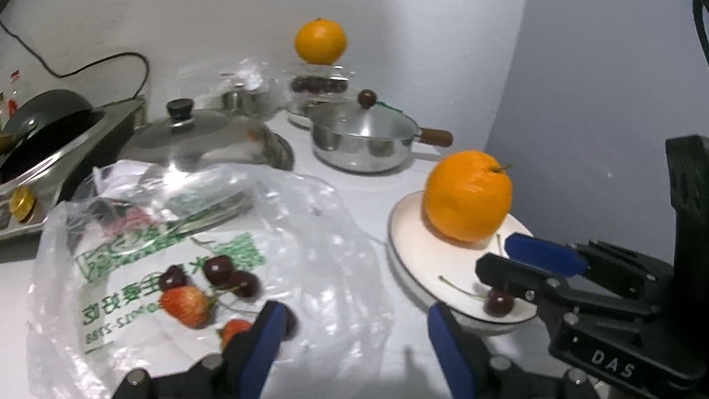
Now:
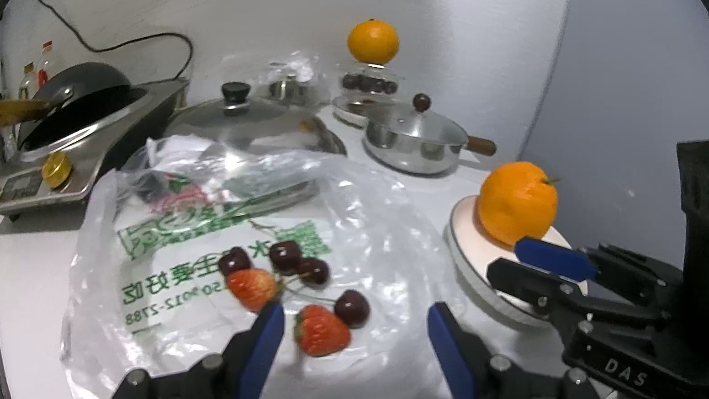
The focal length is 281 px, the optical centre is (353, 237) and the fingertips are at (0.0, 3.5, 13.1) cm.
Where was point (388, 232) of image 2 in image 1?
[313, 240]
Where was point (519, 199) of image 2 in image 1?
[463, 192]
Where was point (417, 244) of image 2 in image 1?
[340, 251]
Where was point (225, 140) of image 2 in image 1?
[174, 157]
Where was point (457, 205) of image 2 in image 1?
[399, 204]
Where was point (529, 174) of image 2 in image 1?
[476, 163]
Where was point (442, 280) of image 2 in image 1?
[370, 286]
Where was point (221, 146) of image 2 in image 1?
[162, 166]
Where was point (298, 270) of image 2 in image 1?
[229, 284]
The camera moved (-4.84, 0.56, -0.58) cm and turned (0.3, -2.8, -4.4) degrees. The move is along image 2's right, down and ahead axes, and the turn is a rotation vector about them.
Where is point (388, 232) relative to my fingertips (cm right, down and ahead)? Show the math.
Match in image 1: (313, 240)
Lens distortion: small
With the camera's turn undone = (313, 240) rotated by (-0.3, 2.8, 4.4) degrees = (327, 239)
Shift in x = 327 - 388 = -61 px
Pixels from centre = 327 - 353 = -26 px
Depth = (focal length · move right - pixels from centre · move ahead) / shift = (281 · (-4.84) - (-26) · (-0.58)) / (-61) = (-1360.04 - 15.08) / (-61) = -1375.12 / (-61) = 22.5 cm
Right of the camera = (x - centre x) · depth / focal length = (388 - 353) · 22.5 / 281 = 2.8 cm
Down from the camera = (y - centre y) · depth / focal length = (232 - 237) · 22.5 / 281 = -0.4 cm
From the fingertips = (right, down, depth) - fingertips = (2.8, -0.4, 22.5) - (0.0, 3.5, 13.1) = (2.8, -3.9, 9.4) cm
Between the fingers? no
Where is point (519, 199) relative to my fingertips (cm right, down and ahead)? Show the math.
Match in image 1: (463, 192)
Lens distortion: too large to triangulate
Depth by eye ≈ 23.9 cm
Right of the camera ≈ 16.2 cm
Down from the camera ≈ -3.7 cm
From the fingertips = (right, down, depth) - fingertips = (16.2, -3.7, 23.9) - (0.0, 3.5, 13.1) = (16.2, -7.2, 10.8) cm
Between the fingers? no
